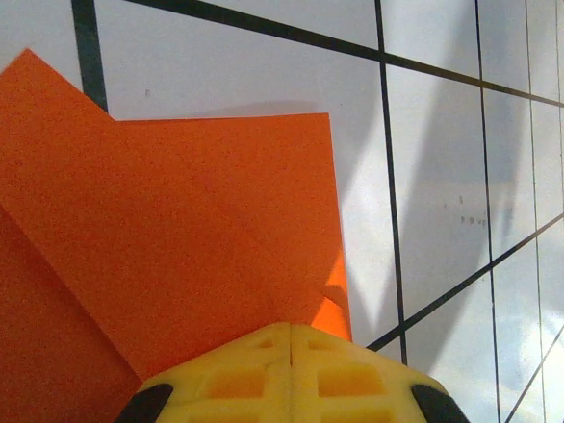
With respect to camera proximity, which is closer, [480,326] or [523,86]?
[480,326]

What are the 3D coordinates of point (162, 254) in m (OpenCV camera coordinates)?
(-0.023, 0.008, 0.072)

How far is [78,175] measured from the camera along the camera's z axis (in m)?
0.063

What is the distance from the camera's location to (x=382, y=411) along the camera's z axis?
59 millimetres

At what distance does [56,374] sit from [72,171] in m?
0.033

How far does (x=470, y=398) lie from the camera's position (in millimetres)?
191

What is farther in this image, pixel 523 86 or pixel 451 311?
pixel 523 86

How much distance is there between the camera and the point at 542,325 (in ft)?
0.958

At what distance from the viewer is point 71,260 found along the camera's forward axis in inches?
2.44

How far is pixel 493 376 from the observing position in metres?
0.214

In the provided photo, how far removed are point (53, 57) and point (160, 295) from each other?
0.046m

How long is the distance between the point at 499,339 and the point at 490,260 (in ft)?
0.167

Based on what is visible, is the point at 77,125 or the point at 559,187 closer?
the point at 77,125

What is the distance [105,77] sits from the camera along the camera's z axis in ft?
0.228

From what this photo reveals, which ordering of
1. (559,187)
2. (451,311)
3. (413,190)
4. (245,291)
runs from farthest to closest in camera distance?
(559,187) → (451,311) → (413,190) → (245,291)

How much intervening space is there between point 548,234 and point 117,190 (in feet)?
1.124

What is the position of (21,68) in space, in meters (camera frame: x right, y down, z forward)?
(-0.042, -0.023, 0.060)

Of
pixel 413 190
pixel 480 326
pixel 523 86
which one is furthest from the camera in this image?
pixel 523 86

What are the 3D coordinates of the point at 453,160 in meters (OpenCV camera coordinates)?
(0.080, -0.024, 0.177)

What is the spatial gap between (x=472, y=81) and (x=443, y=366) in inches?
5.54

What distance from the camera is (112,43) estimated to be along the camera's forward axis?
70 millimetres

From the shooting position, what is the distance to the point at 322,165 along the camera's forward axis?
0.105 metres

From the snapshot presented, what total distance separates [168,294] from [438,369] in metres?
0.139
